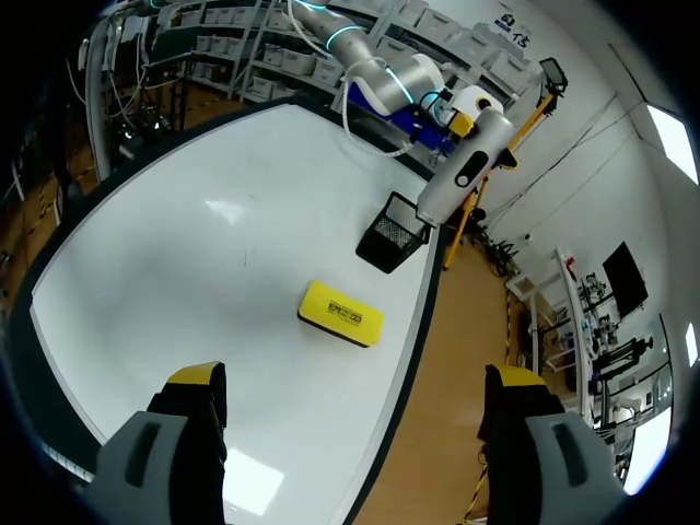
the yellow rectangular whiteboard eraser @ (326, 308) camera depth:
0.279 metres
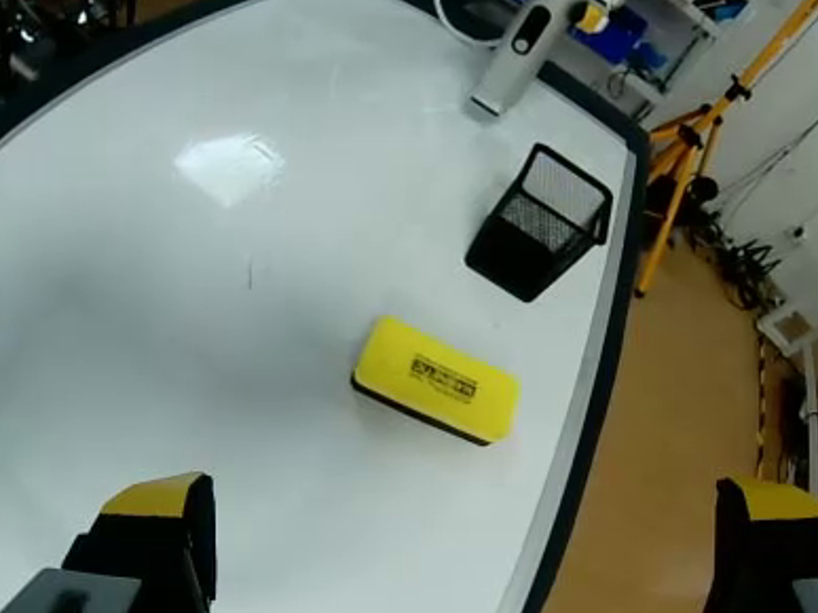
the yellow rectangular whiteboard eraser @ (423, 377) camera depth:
0.280 metres
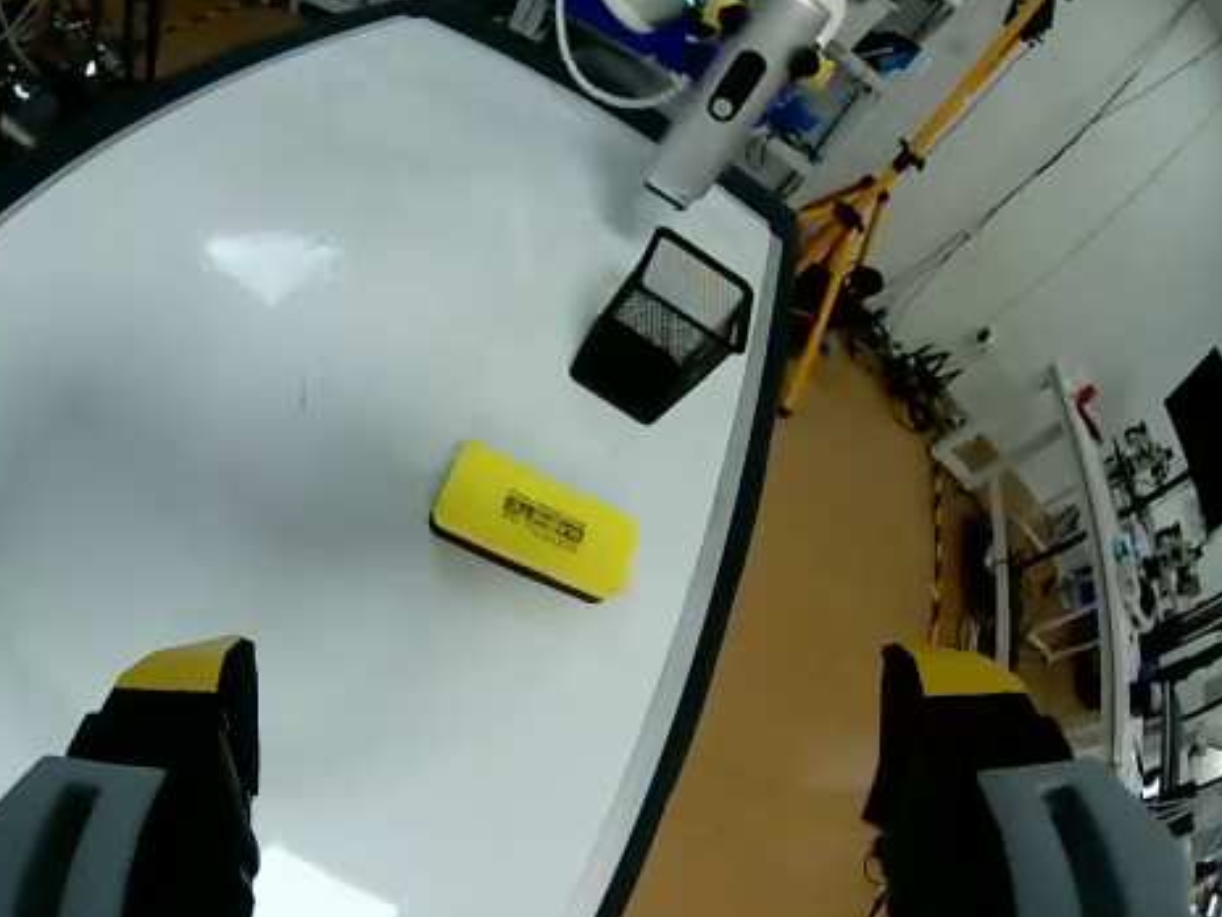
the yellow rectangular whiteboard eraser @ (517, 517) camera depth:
0.281 metres
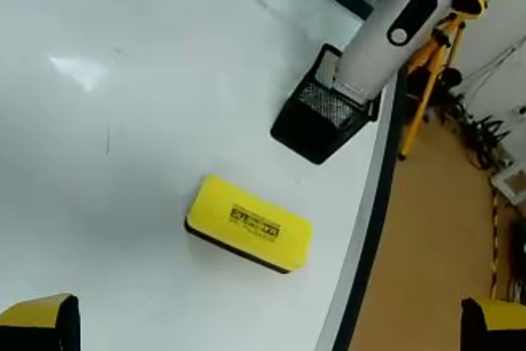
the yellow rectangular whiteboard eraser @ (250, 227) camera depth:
0.282 metres
